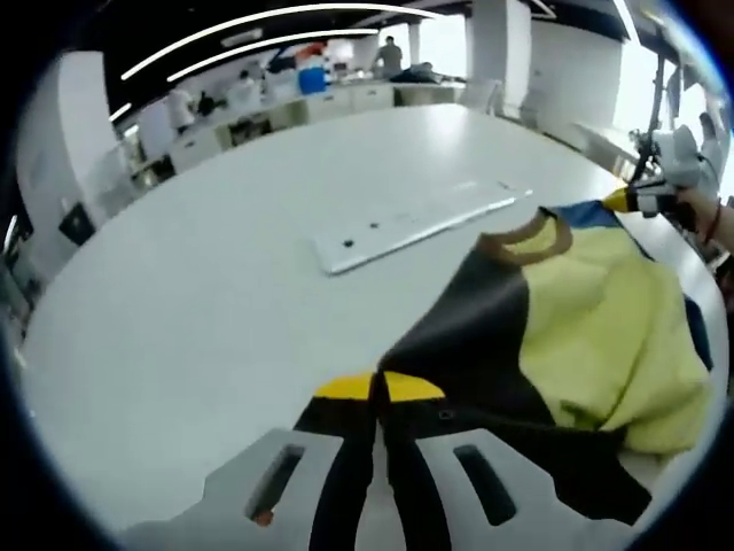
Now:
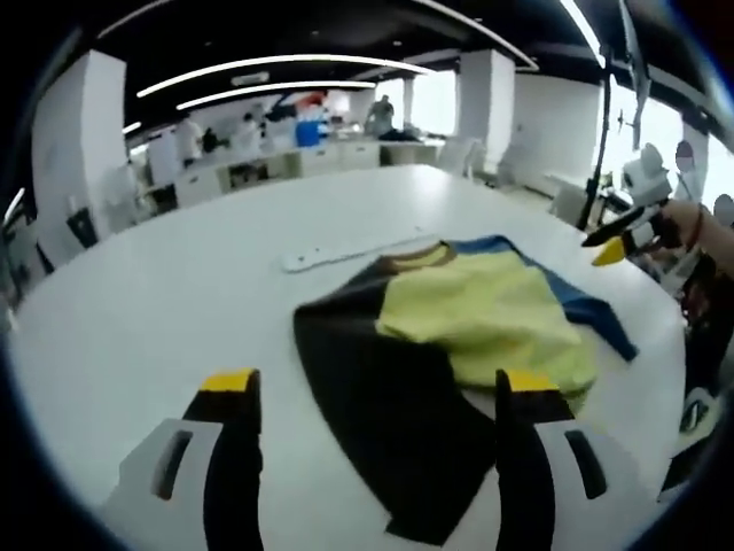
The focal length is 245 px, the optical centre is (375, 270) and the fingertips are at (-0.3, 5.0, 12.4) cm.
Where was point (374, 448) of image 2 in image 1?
out of view
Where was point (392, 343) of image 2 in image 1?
[576, 435]
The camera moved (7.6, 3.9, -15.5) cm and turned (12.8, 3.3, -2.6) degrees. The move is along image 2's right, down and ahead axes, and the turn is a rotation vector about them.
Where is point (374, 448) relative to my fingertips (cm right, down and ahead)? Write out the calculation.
Match in image 1: out of view, so can't triangulate
Depth ≈ 14.5 cm
Right of the camera ≈ -0.1 cm
Down from the camera ≈ 13.1 cm
From the fingertips = (right, down, depth) - fingertips = (-0.1, 13.1, 14.5) - (-0.3, 5.0, 12.4) = (0.2, 8.1, 2.1) cm
Would the fingertips close on that exact spot? no
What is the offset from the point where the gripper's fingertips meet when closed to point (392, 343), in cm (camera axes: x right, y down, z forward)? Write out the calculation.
Match in image 1: (576, 435)
Lens distortion: too large to triangulate
Depth ≈ 20.2 cm
Right of the camera ≈ 1.5 cm
Down from the camera ≈ 6.2 cm
From the fingertips = (right, down, depth) - fingertips = (1.5, 6.2, 20.2) - (-0.3, 5.0, 12.4) = (1.8, 1.2, 7.8) cm
Would the fingertips close on that exact spot? no
